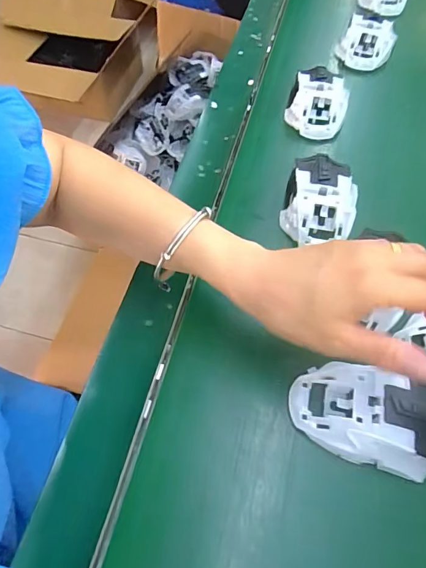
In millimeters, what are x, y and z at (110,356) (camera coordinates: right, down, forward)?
(-84, 57, 337)

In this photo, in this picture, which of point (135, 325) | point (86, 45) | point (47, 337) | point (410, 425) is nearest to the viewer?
point (410, 425)

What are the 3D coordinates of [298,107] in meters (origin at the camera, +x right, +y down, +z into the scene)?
(0.096, -0.201, 0.458)

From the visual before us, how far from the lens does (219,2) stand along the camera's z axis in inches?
46.60

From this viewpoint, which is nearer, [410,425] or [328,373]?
[410,425]

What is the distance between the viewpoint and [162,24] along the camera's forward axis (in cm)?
93.9

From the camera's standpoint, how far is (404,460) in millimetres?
288

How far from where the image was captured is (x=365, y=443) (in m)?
0.289

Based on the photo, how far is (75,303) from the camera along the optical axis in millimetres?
1220

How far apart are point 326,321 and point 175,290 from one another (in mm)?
158

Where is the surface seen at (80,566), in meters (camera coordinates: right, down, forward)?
(-0.086, 0.180, 0.278)

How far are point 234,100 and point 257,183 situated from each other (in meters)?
0.127

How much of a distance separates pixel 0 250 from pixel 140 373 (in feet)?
0.487

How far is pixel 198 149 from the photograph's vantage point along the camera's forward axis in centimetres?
45.9

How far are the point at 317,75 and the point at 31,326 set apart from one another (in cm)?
101.4

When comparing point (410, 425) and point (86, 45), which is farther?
point (86, 45)

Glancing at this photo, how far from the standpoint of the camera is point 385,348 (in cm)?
24.1

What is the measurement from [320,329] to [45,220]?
24.8cm

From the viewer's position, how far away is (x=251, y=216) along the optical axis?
41.8cm

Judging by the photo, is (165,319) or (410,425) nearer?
(410,425)

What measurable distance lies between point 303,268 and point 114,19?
1647 mm

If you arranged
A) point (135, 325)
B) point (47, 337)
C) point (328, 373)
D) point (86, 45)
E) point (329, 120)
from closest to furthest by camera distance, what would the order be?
point (328, 373), point (135, 325), point (329, 120), point (47, 337), point (86, 45)

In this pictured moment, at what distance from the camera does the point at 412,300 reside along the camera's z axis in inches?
9.81
